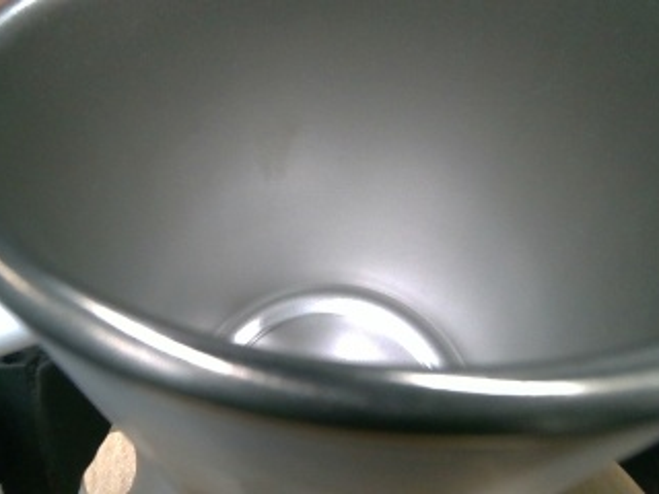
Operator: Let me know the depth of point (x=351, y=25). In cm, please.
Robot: approximately 7.5 centimeters
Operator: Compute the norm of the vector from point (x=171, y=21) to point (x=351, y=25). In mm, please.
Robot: approximately 29 millimeters
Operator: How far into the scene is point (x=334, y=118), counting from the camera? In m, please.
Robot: approximately 0.086 meters
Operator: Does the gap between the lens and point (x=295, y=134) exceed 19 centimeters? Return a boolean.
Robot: false
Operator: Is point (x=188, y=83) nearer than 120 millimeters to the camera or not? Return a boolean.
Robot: true
